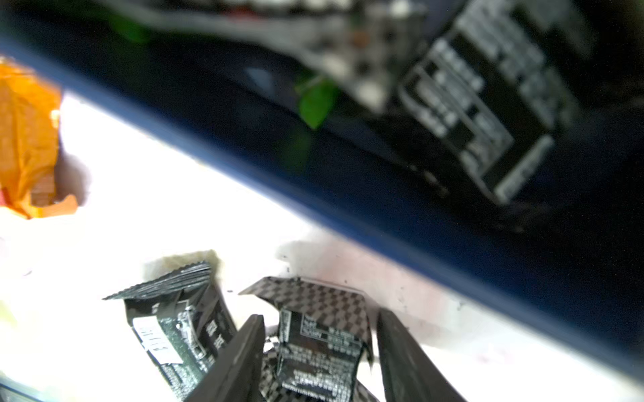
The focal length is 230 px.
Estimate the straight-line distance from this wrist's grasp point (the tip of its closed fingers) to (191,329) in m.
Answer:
0.06

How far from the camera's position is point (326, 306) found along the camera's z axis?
0.286 feet

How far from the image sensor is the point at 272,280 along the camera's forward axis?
0.10m

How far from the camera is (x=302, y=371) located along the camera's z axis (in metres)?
0.09

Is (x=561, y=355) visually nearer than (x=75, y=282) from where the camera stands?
Yes

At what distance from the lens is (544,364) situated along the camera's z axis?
8.8 centimetres

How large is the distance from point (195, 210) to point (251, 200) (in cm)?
2.7

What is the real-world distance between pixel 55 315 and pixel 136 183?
0.400 feet

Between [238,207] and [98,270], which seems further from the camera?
[98,270]

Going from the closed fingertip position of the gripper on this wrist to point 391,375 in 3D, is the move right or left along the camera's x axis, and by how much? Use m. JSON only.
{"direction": "right", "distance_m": 0.023}

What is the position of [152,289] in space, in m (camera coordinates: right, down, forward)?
(-0.075, 0.039, 0.102)

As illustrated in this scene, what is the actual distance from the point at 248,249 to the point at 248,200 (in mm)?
21

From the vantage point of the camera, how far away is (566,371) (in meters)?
0.09

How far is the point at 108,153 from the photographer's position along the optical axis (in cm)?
9.7

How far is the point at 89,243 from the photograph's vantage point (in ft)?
0.38

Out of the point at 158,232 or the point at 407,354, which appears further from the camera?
the point at 158,232

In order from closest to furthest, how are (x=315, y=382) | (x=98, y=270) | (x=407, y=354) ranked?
(x=407, y=354), (x=315, y=382), (x=98, y=270)

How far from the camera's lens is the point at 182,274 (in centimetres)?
10.1

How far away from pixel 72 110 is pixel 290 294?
4.51 inches

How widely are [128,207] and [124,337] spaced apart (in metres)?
0.09

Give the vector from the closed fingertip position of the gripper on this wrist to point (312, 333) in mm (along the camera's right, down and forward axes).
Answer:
(-3, -5, -13)

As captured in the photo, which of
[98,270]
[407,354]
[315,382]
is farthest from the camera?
[98,270]

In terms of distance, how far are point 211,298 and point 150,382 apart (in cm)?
9.8

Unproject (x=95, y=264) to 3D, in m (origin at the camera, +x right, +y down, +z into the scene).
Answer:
(-0.119, 0.033, 0.120)

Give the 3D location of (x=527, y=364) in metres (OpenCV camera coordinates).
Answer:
(0.083, 0.062, 0.090)

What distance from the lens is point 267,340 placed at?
0.338ft

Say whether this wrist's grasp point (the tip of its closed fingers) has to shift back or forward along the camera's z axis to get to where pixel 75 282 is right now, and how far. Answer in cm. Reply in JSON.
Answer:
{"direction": "forward", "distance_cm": 3.3}
